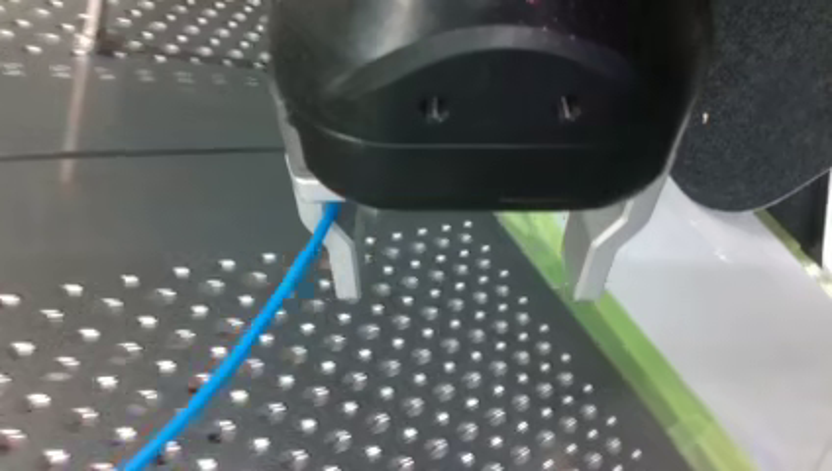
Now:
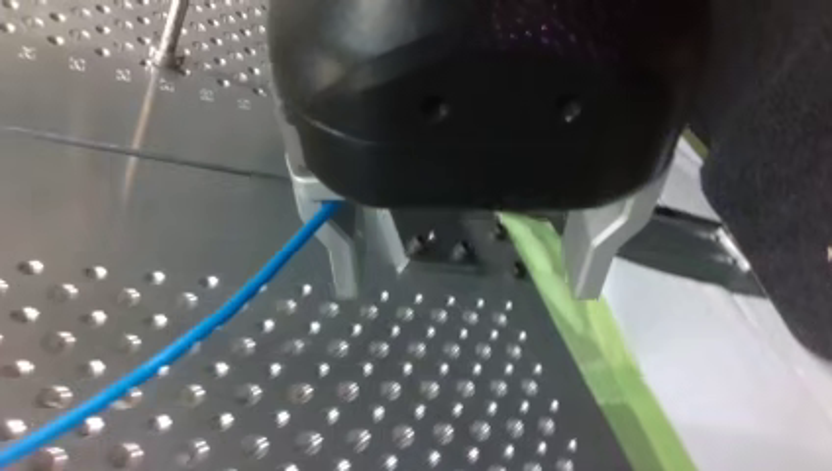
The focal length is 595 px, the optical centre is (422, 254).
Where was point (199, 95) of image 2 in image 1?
[136, 76]
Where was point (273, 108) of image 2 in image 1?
[212, 77]
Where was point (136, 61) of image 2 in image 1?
[66, 53]
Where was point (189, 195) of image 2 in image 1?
[173, 187]
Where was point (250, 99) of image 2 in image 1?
[189, 71]
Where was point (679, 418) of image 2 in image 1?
[617, 294]
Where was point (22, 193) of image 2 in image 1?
[25, 221]
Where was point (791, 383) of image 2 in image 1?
[692, 243]
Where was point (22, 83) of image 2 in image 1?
out of view
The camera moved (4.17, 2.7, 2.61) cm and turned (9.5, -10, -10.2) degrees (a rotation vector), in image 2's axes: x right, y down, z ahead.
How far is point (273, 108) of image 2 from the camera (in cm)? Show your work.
Match in image 1: (212, 77)
Lens distortion: small
Without the rotation = (212, 77) rotated by (-9.5, 10, 10.2) degrees = (351, 162)
Shift in x = 351 - 273 = 78 px
Pixels from centre = 351 - 422 = -71 px
Depth = (focal length * move right - pixels from centre * move ahead) / shift = (595 * 4.17 - (-71) * 2.61) / 78 = (2481.15 - (-185.31)) / 78 = 2666.46 / 78 = 34.2 cm
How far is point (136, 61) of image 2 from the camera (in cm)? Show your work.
Match in image 1: (66, 53)
Lens distortion: small
Without the rotation = (66, 53) rotated by (-9.5, 10, 10.2) degrees = (234, 125)
Shift in x = 234 - 136 = 98 px
Pixels from centre = 234 - 422 = -188 px
Depth = (focal length * move right - pixels from centre * move ahead) / shift = (595 * 4.17 - (-188) * 2.61) / 98 = (2481.15 - (-490.68)) / 98 = 2971.83 / 98 = 30.3 cm
